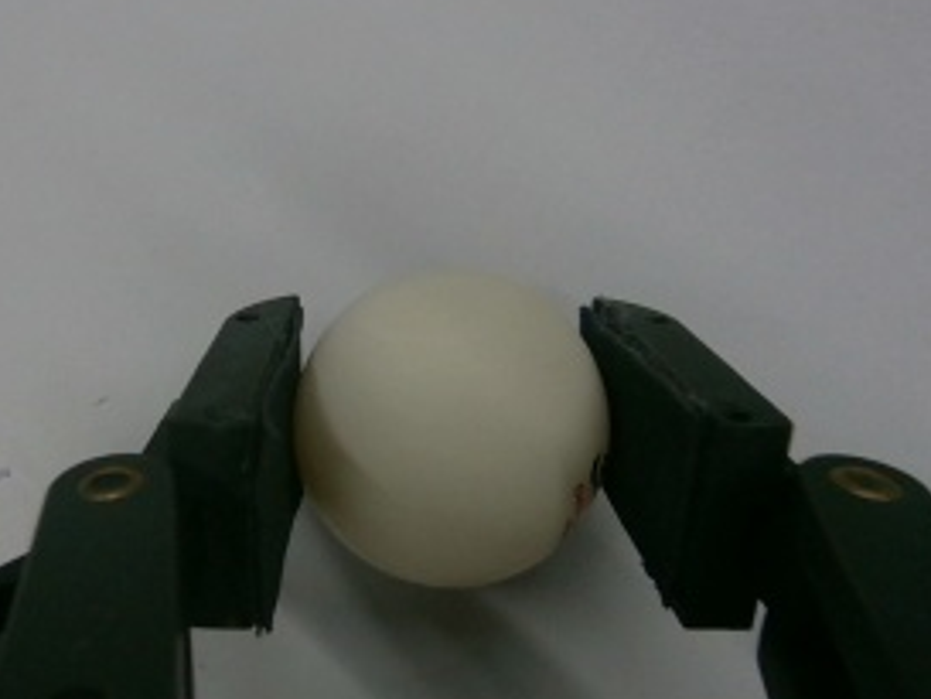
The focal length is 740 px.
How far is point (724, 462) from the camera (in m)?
0.07
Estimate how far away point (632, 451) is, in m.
0.08
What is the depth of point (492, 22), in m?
0.15
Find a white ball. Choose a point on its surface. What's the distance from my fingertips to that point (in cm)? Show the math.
Where the fingertips would meet: at (442, 356), depth ≈ 11.2 cm
White ball: at (451, 427), depth ≈ 7.7 cm
Forward = object depth - fingertip depth = 7.7 - 11.2 = -3.5 cm
Right of the fingertips ≈ -0.2 cm
Down from the fingertips ≈ 0.5 cm
Straight-line distance = √(forward² + right² + down²) = √((-3.5)² + (-0.2)² + 0.5²) = 3.5 cm
